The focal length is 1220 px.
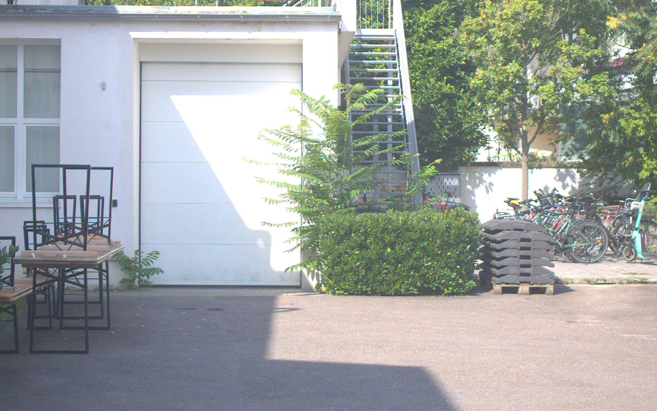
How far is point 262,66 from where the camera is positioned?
721 inches

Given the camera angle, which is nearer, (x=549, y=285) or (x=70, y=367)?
(x=70, y=367)

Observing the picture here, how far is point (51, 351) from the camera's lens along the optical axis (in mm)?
10379

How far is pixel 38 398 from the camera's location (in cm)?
816

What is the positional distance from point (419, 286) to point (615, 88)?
373 inches

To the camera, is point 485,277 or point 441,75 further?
point 441,75

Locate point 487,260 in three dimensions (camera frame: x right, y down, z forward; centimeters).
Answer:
(214, 74, 1632)

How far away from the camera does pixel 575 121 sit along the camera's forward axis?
85.0 ft

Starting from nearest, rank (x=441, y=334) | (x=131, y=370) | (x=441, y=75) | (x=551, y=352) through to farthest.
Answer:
(x=131, y=370) < (x=551, y=352) < (x=441, y=334) < (x=441, y=75)

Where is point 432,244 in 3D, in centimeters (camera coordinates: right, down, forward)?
(134, 49, 1568)

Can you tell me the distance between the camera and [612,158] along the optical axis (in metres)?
27.4

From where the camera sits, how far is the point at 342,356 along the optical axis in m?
10.4

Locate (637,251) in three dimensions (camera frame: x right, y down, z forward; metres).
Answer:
(5.17, 0.77, 20.33)

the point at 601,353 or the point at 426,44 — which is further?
the point at 426,44

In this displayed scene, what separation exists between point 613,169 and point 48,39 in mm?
13536

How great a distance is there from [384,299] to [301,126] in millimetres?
3928

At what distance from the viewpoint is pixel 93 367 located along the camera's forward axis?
30.9 feet

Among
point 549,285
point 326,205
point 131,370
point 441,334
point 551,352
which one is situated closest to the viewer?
point 131,370

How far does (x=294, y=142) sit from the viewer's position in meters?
18.3

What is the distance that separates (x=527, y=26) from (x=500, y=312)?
10.1m

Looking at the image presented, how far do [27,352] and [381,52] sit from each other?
19542 millimetres

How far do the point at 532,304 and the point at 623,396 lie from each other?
653 centimetres

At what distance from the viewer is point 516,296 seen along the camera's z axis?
16.2 metres
